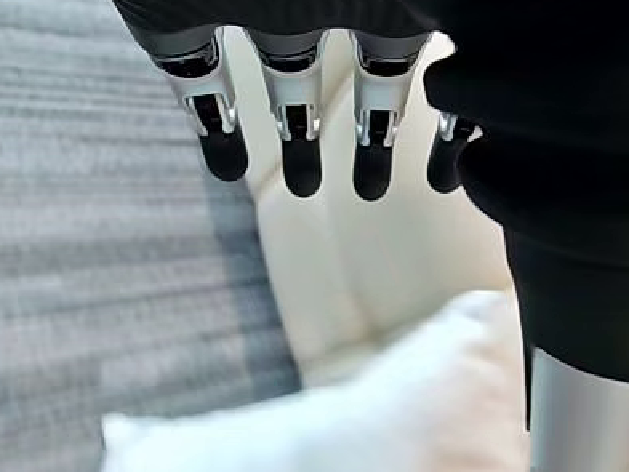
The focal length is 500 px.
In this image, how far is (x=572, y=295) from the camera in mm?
55

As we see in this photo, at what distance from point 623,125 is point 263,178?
0.579m

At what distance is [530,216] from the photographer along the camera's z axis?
57 millimetres

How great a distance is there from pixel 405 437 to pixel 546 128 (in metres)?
0.218

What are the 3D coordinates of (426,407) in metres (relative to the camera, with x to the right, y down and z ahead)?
(0.056, 0.085, 0.243)

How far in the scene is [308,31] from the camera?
0.099 meters

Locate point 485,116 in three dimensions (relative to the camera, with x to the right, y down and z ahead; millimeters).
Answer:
(20, -14, 59)

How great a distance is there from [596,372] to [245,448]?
29.5 cm

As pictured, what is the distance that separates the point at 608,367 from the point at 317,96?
12.7 cm

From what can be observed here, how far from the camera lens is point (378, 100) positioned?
0.153 metres

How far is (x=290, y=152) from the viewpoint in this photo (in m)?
0.188

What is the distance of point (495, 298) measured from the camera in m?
0.273

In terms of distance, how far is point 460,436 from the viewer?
229 millimetres

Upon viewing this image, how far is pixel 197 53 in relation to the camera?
0.433ft

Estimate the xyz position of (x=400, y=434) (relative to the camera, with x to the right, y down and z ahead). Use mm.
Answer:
(43, 98, 241)

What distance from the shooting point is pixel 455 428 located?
231 mm

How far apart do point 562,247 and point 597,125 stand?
1.3 cm
